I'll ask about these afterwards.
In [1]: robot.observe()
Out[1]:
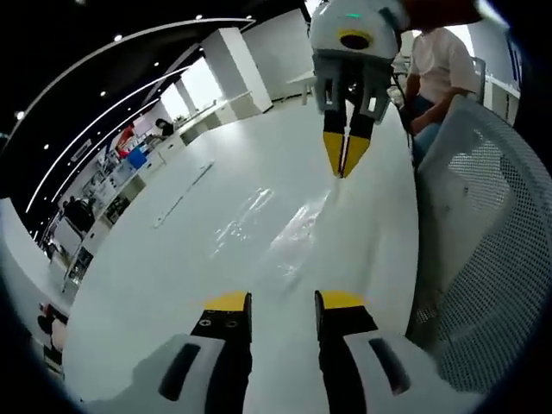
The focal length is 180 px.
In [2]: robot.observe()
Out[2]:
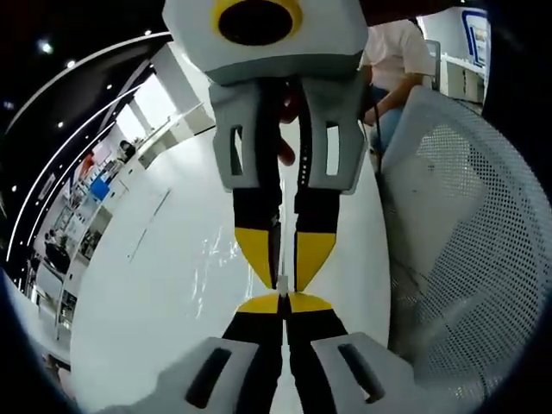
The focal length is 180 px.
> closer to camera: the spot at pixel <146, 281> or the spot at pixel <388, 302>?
That's the spot at pixel <388, 302>.
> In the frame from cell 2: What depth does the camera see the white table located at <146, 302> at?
Roughly 25.3cm from the viewpoint.
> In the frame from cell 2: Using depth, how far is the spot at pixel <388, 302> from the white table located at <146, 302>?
About 40.5cm apart.
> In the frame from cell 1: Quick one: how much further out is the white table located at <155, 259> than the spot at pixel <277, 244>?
Looks like 7.9cm.
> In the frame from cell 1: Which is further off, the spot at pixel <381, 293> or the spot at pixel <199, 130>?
the spot at pixel <199, 130>
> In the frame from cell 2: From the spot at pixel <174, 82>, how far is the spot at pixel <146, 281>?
Looks like 475.3cm.
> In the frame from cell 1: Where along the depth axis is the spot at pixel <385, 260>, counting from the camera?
Estimated at 18.0cm.
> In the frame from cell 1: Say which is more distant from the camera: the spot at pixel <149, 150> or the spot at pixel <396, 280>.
Farther: the spot at pixel <149, 150>
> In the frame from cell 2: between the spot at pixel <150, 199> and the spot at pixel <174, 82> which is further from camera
I think the spot at pixel <174, 82>.
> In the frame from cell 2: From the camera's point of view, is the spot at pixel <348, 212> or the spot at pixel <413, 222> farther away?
The spot at pixel <348, 212>, it's more distant.
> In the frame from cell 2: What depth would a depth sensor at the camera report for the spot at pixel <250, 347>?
Around 5.3cm.
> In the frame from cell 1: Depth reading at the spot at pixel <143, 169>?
Depth: 183.1cm.
